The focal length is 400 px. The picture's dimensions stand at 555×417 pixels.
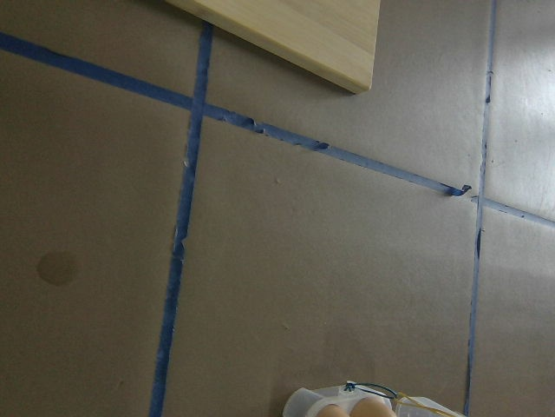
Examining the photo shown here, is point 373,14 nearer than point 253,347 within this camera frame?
No

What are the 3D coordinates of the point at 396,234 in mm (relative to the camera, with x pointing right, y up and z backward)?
(129, -27, -436)

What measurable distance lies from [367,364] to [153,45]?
1.164 ft

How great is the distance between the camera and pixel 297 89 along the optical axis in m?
0.374

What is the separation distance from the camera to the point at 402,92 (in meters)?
0.445

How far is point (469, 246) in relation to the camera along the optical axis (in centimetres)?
49.5

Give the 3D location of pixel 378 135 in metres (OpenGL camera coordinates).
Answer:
(0.107, 0.079, -0.425)

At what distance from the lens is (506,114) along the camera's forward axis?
54.3cm

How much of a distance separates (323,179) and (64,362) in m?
0.259

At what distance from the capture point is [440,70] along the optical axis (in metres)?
0.477

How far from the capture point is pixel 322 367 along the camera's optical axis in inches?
15.16

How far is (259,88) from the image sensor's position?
35.5 cm

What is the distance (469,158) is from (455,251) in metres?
0.118

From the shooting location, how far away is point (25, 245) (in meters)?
0.270

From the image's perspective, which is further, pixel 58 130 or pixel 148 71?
pixel 148 71

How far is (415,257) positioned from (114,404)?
0.328 m

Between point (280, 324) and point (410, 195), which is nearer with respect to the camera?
point (280, 324)

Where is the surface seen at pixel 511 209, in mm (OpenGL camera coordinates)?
(314, 1, -539)

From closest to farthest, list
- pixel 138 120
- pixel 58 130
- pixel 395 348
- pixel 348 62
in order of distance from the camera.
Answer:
1. pixel 58 130
2. pixel 138 120
3. pixel 348 62
4. pixel 395 348

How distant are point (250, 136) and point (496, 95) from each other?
0.373 metres

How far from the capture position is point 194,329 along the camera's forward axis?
1.066ft

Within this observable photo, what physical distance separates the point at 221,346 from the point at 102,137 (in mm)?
189

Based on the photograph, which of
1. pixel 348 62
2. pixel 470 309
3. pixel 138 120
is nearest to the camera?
pixel 138 120
